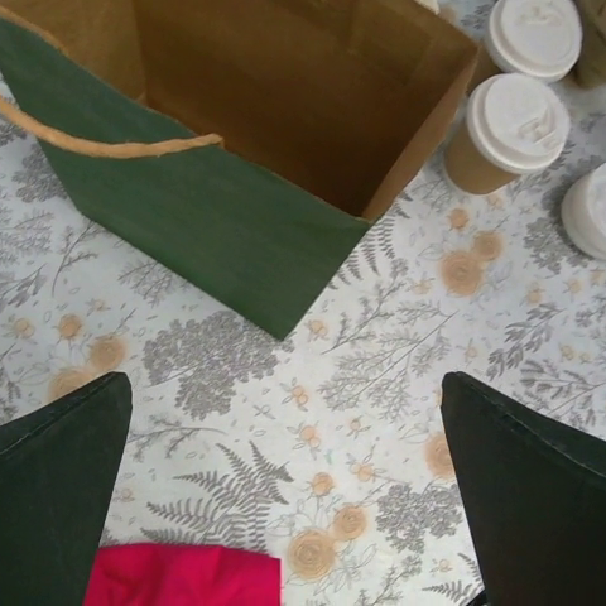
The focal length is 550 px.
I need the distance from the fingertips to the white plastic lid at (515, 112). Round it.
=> 16 inches
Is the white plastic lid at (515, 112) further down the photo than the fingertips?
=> no
